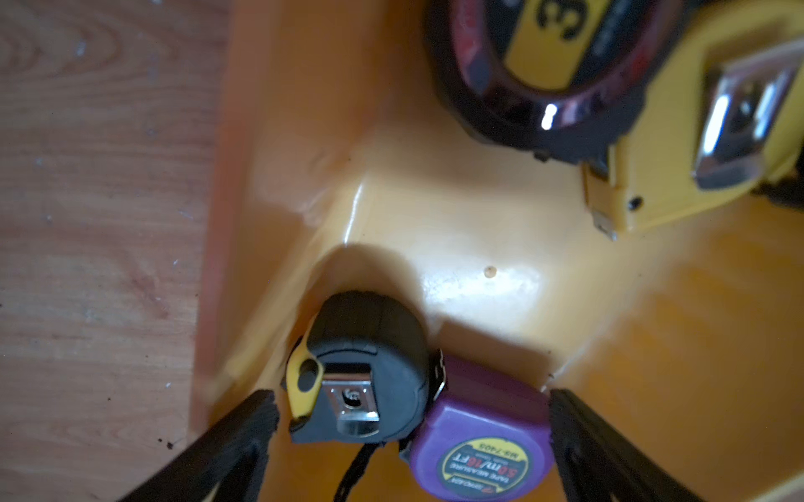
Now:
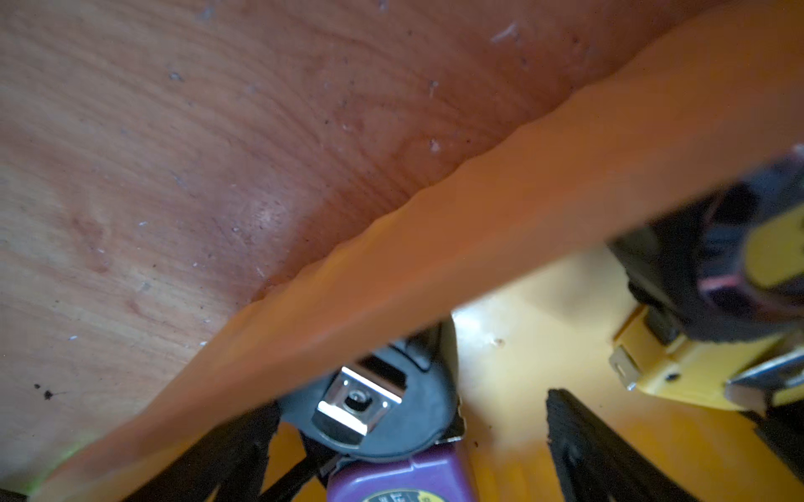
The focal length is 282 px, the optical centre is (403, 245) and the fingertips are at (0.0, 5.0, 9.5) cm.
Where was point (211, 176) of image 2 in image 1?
[204, 198]
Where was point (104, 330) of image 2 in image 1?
[185, 369]
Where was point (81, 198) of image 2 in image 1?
[131, 259]
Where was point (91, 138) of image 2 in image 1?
[121, 207]
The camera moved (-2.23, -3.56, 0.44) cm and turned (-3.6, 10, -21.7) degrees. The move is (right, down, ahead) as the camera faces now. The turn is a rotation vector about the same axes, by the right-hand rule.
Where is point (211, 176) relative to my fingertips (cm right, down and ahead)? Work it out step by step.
Match in image 1: (204, 198)
Lens distortion: small
Corrected for the turn = (204, 198) rotated by (3.6, -10, 21.7) degrees = (157, 78)
Shift in y = 78 - 176 = -98 px
Pixels from centre = 78 - 245 = -167 px
Depth = (focal length * move down - pixels from centre * move ahead) / shift = (282 * (-3.56) - (-167) * 0.44) / (-98) = (-1003.92 - (-73.48)) / (-98) = -930.44 / (-98) = 9.5 cm
Right of the camera = (x - centre x) * depth / focal length = (211 - 403) * 9.5 / 282 = -6.5 cm
Down from the camera = (y - centre y) * depth / focal length = (176 - 245) * 9.5 / 282 = -2.3 cm
Offset = (right, down, depth) - fingertips = (-6.5, -2.3, 9.5) - (0.0, 5.0, 9.5) = (-6.5, -7.3, 0.0) cm
Between the fingers? no
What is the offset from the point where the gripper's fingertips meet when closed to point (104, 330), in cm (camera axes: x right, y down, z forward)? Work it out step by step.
Match in image 1: (185, 369)
Lens distortion: small
Corrected for the turn = (185, 369) rotated by (3.6, -10, 21.7) degrees = (64, 256)
Shift in y = 256 - 330 = -74 px
Pixels from centre = 256 - 245 = 11 px
Depth = (focal length * move down - pixels from centre * move ahead) / shift = (282 * (-3.56) - 11 * 0.44) / (-74) = (-1003.92 - 4.84) / (-74) = -1008.76 / (-74) = 13.6 cm
Right of the camera ≈ -14.5 cm
Down from the camera ≈ 3.8 cm
Offset = (right, down, depth) - fingertips = (-14.5, 3.8, 13.6) - (0.0, 5.0, 9.5) = (-14.5, -1.2, 4.1) cm
Between the fingers? no
